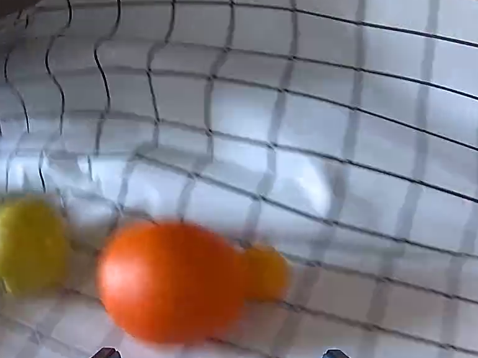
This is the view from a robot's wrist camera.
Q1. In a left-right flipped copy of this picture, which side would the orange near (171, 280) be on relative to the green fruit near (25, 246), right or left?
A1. left

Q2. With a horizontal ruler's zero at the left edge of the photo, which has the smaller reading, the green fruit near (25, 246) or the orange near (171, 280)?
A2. the green fruit

